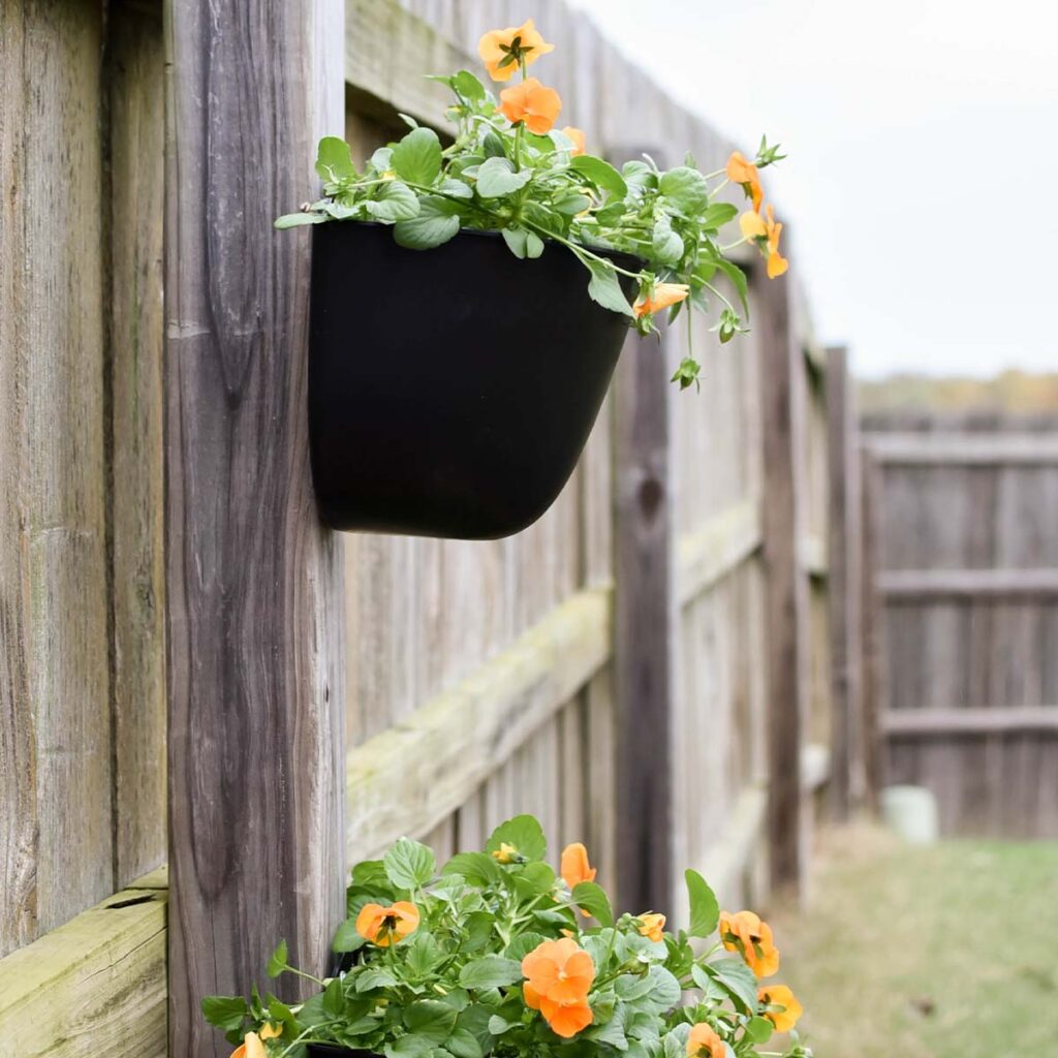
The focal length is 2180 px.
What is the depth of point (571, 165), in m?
2.123
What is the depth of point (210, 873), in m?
2.145
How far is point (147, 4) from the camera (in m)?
2.213
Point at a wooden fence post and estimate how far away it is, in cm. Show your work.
Location: (641, 614)
Opposite edges: (641, 148), (641, 910)
Span in the image = 910 − 148 = 762 px
True span ≈ 135.0 cm
Distance from the camera = focal length × true span / span in the image = 2180 × 135.0 / 762 = 386.2 cm
